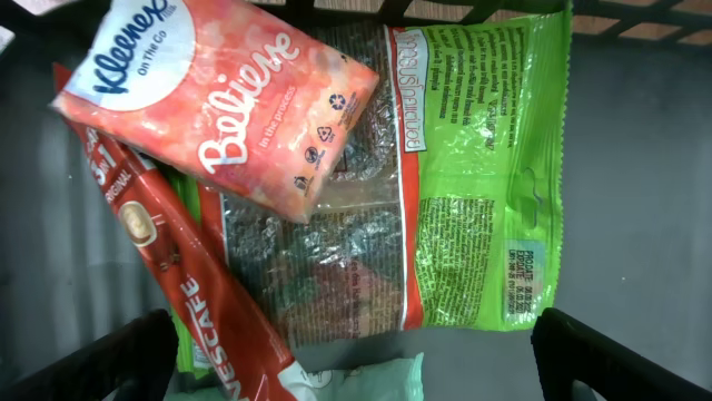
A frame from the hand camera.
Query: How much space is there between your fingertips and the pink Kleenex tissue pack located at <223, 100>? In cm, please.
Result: 6.9 cm
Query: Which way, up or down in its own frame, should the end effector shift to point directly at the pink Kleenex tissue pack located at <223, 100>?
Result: up
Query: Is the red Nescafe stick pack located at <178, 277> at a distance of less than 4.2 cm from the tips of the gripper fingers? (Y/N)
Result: N
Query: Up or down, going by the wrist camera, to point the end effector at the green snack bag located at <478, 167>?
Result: up
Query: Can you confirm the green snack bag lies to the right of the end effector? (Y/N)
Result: Y
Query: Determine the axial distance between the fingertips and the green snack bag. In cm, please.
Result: 6.9 cm
